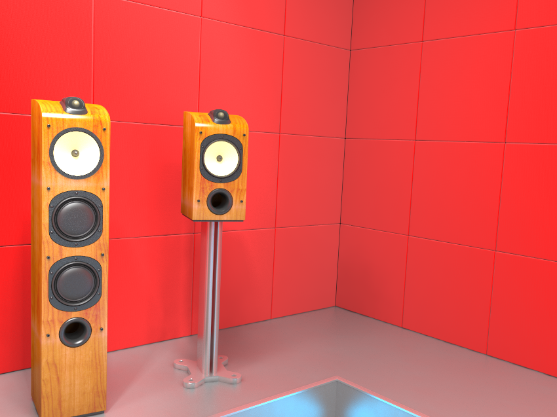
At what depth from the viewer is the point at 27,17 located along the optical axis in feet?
7.23

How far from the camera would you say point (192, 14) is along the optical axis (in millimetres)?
2644

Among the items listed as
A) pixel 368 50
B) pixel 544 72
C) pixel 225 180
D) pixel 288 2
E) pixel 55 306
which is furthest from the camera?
pixel 368 50

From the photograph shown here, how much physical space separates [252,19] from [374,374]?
1.76 metres

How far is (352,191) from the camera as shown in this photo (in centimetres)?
334

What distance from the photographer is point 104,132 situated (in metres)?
1.88

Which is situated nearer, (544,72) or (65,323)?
(65,323)

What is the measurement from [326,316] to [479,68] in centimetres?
153

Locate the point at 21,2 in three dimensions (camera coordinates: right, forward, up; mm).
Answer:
(-945, 2187, 758)

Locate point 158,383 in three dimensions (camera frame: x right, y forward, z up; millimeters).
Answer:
(-462, 2249, -674)

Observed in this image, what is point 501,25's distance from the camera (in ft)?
8.56

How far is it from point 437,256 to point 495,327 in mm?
444

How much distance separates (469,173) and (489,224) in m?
0.27

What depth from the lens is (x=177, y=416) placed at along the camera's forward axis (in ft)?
6.51

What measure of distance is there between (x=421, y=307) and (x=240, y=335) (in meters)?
0.94

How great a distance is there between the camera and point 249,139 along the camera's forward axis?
2.92 m

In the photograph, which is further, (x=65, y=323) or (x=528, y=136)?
(x=528, y=136)

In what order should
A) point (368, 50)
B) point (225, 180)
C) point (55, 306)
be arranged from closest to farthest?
point (55, 306) → point (225, 180) → point (368, 50)

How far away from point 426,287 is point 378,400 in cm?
92

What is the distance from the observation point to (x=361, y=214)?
3.29m

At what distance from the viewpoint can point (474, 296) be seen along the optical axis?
2752 millimetres

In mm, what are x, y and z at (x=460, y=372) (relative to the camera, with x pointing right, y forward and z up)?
(790, 2481, -709)

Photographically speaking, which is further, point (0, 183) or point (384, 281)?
point (384, 281)
